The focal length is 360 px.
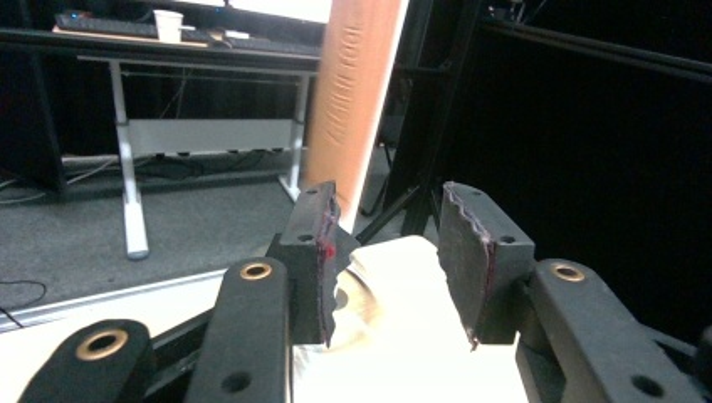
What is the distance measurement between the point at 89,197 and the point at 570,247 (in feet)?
6.169

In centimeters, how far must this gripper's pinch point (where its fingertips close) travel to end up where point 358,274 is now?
46.8

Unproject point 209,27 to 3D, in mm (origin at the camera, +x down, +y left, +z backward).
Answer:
(-684, 573, -1426)

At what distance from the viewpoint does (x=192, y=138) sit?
61.48 inches

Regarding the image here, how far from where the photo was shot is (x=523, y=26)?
1105 millimetres

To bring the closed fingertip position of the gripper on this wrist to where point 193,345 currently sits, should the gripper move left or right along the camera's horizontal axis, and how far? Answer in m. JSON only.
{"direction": "left", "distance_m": 0.040}

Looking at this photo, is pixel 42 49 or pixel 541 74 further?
pixel 541 74

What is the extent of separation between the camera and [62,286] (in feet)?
3.763

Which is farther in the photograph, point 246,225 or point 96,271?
point 246,225

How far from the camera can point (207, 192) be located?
177.0 centimetres

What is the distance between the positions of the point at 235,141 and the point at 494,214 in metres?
1.706

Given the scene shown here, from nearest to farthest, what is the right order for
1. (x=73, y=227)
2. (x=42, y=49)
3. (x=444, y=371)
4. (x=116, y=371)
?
(x=116, y=371) → (x=444, y=371) → (x=42, y=49) → (x=73, y=227)

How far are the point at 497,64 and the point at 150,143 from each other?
1371mm

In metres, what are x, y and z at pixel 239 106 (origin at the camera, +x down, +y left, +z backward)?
(-0.458, 0.558, -1.762)

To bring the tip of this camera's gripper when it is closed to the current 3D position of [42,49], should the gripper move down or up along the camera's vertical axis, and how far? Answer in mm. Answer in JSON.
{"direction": "up", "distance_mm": 335}

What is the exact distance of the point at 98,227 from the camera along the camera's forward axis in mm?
1410

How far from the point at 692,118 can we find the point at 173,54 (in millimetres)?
1297

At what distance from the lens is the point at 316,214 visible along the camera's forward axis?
0.090 m

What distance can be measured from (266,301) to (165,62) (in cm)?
102.4

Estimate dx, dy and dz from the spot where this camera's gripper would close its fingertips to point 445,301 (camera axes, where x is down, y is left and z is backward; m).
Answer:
(0.147, -0.129, -0.443)

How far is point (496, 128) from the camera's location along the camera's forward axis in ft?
4.248

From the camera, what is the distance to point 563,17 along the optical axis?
111.5 cm

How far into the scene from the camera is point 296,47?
53.90 inches

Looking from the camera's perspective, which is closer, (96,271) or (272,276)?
(272,276)

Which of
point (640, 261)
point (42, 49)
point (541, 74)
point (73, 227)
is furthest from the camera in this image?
point (73, 227)

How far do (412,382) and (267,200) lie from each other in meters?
1.492

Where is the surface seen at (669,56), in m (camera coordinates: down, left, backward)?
(-0.355, -0.772, -0.884)
